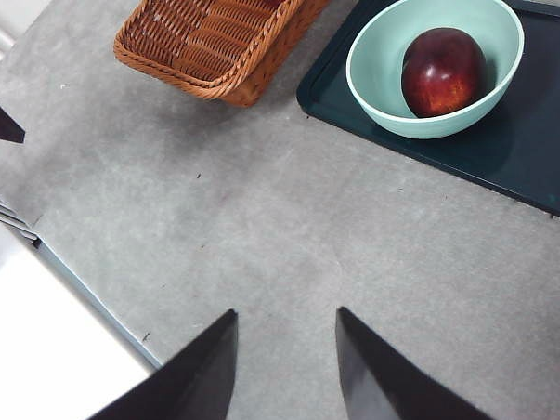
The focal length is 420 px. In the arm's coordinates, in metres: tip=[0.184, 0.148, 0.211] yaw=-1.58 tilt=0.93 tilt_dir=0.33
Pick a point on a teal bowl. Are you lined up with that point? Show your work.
Teal bowl: pixel (375, 56)
Where the gripper would land if lowered vertically: (399, 392)
Gap right in the image ≈ 0.020 m (measured in the arm's xy plane; from this camera angle, the point appears left of the landing spot)
Gap up in the image ≈ 0.242 m
Image right, in the arm's axes = (cos(yaw), sin(yaw)) = (cos(-1.58), sin(-1.58)) = (-0.009, -1.000)
Image up, in the arm's axes = (-sin(yaw), cos(yaw)) = (1.000, -0.009)
Move = gap right × image right + gap up × image up = 0.020 × (-0.009, -1.000) + 0.242 × (1.000, -0.009) = (0.242, -0.022) m
New position = tip + move = (0.184, 0.148) + (0.242, -0.022) = (0.426, 0.126) m
Distance to move = √(0.242² + (-0.022)²) = 0.243 m
Lined up (within 0.02 m)? 0.243 ≥ 0.02, so no
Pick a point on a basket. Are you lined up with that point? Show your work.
Basket: pixel (213, 48)
Where the gripper would land if lowered vertically: (399, 392)
Gap right in the image ≈ -0.156 m
Gap up in the image ≈ 0.359 m
Image right, in the arm's axes = (cos(yaw), sin(yaw)) = (cos(-1.58), sin(-1.58)) = (-0.009, -1.000)
Image up, in the arm's axes = (-sin(yaw), cos(yaw)) = (1.000, -0.009)
Move = gap right × image right + gap up × image up = -0.156 × (-0.009, -1.000) + 0.359 × (1.000, -0.009) = (0.360, 0.153) m
New position = tip + move = (0.184, 0.148) + (0.360, 0.153) = (0.544, 0.301) m
Distance to move = √(0.360² + 0.153²) = 0.391 m
Lined up (within 0.02 m)? 0.391 ≥ 0.02, so no
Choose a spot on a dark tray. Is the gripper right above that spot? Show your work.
Dark tray: pixel (517, 152)
Where the gripper would land if lowered vertically: (399, 392)
Gap right in the image ≈ 0.105 m
Gap up in the image ≈ 0.158 m
Image right, in the arm's axes = (cos(yaw), sin(yaw)) = (cos(-1.58), sin(-1.58)) = (-0.009, -1.000)
Image up, in the arm's axes = (-sin(yaw), cos(yaw)) = (1.000, -0.009)
Move = gap right × image right + gap up × image up = 0.105 × (-0.009, -1.000) + 0.158 × (1.000, -0.009) = (0.157, -0.106) m
New position = tip + move = (0.184, 0.148) + (0.157, -0.106) = (0.341, 0.042) m
Distance to move = √(0.157² + (-0.106)²) = 0.189 m
Lined up (within 0.02 m)? 0.189 ≥ 0.02, so no
